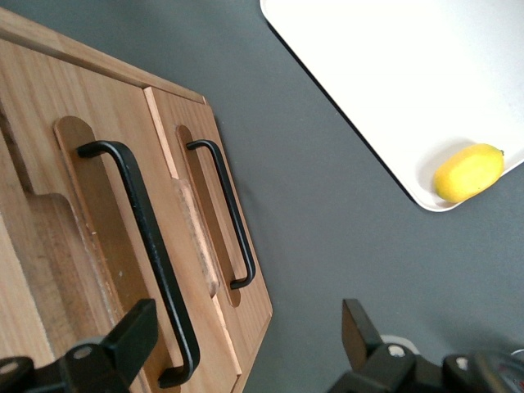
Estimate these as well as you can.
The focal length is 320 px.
Prompt: The handle at column 175, row 376 from the lemon at column 476, row 167, distance? I need it in inches. Tell me briefly.
Response: Roughly 14.5 in in a straight line.

Prompt: How broad is the lemon? I need it in inches. Tell me briefly.
Response: About 2.0 in, judging by the image.

Prompt: Pick the farther one: the lemon or the handle at column 175, row 376. Answer in a sentence.
Response: The lemon, it's more distant.

